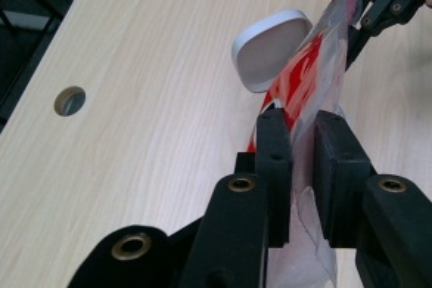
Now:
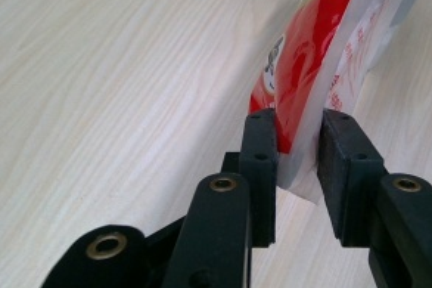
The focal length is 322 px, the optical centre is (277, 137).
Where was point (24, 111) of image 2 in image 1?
hidden
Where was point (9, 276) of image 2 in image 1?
out of view
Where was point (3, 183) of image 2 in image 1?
out of view
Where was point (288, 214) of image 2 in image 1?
out of view
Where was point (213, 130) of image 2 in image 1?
hidden
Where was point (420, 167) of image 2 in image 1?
hidden
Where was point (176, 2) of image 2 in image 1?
[169, 150]
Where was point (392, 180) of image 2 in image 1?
on the gripper
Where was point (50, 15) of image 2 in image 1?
[82, 193]
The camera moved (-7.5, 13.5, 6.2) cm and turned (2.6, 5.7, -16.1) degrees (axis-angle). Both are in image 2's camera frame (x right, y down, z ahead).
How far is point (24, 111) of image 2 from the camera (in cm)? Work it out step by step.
Same point in image 1: hidden, so can't triangulate
Depth ≈ 27.4 cm
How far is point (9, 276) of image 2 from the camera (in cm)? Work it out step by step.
Same point in image 1: out of view, so can't triangulate
Depth ≈ 22.3 cm
